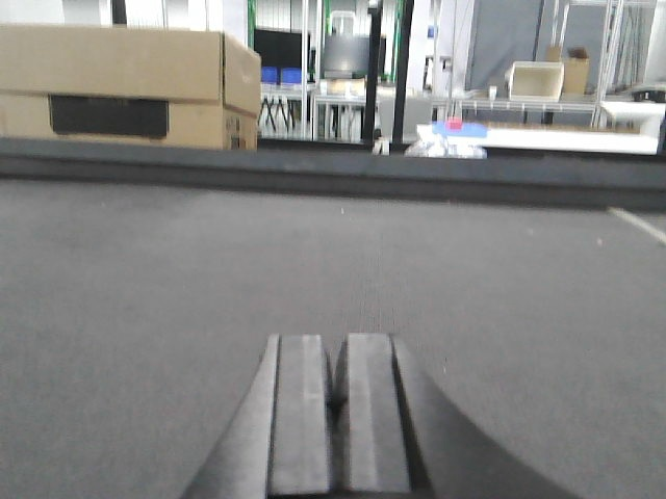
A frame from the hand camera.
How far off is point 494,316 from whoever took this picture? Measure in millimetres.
524 mm
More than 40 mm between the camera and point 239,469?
yes
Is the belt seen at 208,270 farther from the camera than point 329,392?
yes
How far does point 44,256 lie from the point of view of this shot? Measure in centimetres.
65.1 cm
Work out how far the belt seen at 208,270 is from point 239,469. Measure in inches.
22.0 in
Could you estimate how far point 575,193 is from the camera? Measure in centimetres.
94.1 cm
